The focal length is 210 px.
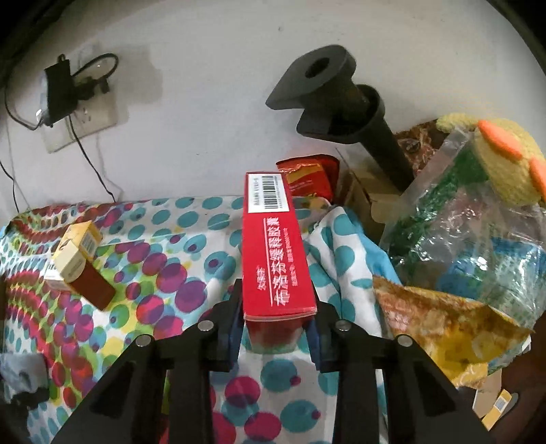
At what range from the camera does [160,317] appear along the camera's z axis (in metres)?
0.143

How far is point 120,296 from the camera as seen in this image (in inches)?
5.98

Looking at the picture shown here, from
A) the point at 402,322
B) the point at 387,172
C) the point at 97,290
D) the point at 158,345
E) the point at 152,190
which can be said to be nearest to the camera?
the point at 158,345

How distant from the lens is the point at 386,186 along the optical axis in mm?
194

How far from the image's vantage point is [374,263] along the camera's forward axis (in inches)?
5.69

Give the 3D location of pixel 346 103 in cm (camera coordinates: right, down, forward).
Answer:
(4.7, -8.1, 10.9)

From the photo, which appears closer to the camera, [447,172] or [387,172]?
[447,172]

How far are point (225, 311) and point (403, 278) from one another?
0.141 meters

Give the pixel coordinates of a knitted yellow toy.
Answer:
(505, 161)

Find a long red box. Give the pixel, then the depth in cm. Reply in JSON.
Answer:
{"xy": [273, 256], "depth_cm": 9.6}

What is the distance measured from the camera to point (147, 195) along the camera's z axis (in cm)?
24.7

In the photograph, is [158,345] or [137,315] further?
[137,315]

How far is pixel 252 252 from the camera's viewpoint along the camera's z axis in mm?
97

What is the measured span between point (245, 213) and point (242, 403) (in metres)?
0.123

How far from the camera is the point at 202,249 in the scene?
192 mm

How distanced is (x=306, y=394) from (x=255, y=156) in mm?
222

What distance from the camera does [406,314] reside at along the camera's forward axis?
0.336 ft

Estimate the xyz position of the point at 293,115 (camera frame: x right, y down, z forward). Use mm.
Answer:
(21, -115, 184)

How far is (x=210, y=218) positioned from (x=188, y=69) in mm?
161
